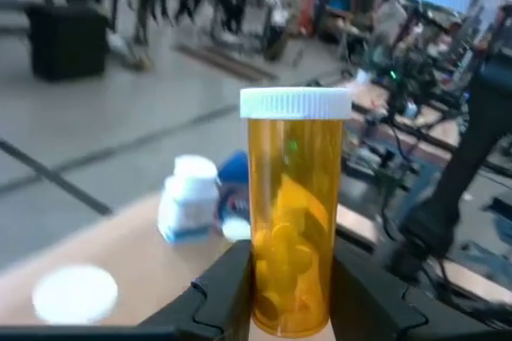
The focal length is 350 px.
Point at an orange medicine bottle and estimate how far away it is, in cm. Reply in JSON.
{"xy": [297, 117], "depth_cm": 8.3}
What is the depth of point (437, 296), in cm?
62.5
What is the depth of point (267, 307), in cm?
9.7
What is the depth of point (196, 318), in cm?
6.1
